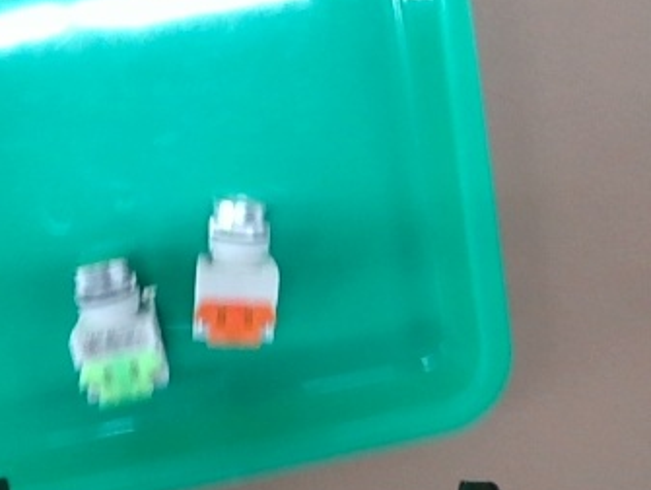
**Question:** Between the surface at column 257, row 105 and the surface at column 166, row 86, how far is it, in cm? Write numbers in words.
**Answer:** four centimetres

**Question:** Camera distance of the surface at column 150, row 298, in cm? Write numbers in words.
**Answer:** thirty-five centimetres

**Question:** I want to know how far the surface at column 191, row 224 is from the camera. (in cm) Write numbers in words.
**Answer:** thirty-five centimetres

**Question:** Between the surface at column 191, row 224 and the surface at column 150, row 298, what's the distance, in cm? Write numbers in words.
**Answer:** four centimetres

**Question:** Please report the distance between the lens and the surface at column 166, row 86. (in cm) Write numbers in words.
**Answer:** thirty-four centimetres

